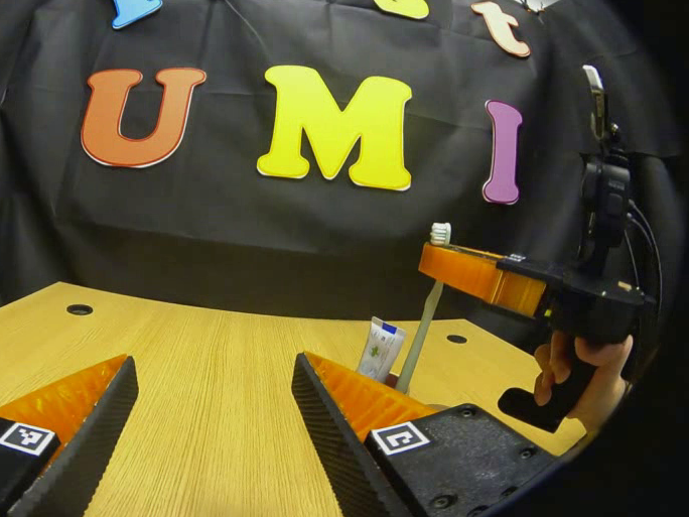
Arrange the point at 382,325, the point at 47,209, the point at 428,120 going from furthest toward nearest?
the point at 428,120, the point at 47,209, the point at 382,325

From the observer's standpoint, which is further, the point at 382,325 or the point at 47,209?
the point at 47,209

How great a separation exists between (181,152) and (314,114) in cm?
30.7

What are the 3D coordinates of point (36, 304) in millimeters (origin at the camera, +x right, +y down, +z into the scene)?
(-494, 109, 350)

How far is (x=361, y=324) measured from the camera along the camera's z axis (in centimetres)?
72.9

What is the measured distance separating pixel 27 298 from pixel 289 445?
517 mm

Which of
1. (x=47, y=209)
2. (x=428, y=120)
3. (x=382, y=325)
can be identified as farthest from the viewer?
(x=428, y=120)

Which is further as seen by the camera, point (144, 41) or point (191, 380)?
point (144, 41)

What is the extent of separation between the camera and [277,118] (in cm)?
62.1

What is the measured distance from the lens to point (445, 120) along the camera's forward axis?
2.360 feet

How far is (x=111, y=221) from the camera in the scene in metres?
0.544

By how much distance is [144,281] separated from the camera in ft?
1.952

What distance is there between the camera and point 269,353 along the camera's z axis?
0.478 metres

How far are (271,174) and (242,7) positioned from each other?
1.736ft

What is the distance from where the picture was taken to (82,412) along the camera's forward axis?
0.235 feet

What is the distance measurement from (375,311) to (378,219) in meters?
0.250

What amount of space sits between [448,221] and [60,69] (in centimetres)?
102.0

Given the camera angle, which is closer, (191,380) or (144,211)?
(191,380)

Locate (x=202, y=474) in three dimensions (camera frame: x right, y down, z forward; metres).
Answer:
(-0.094, 0.218, 0.203)

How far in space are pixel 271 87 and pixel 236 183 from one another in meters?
0.266

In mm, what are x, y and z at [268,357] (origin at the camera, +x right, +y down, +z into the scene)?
(-106, 173, 465)

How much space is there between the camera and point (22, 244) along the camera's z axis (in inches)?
17.76

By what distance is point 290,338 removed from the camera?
56.2 cm
